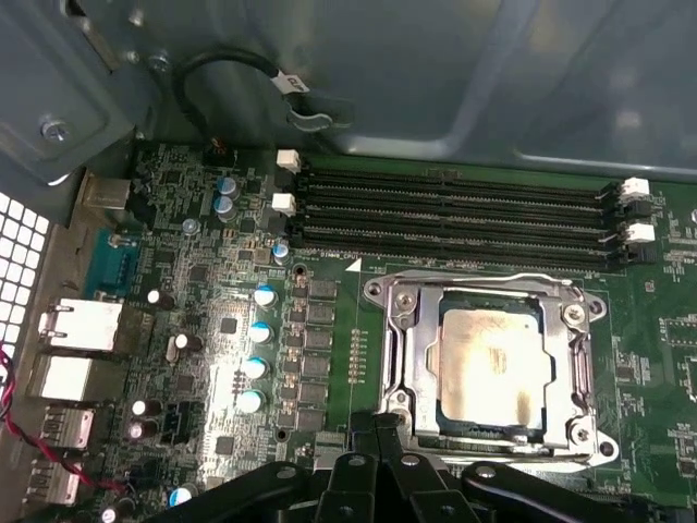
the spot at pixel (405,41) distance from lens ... 13.9 centimeters.
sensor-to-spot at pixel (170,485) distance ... 16.1 centimeters.
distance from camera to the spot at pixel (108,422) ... 16.2 centimeters.
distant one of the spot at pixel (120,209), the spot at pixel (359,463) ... The spot at pixel (120,209).
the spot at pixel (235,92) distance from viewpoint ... 16.4 centimeters.
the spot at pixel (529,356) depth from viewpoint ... 16.9 centimeters.
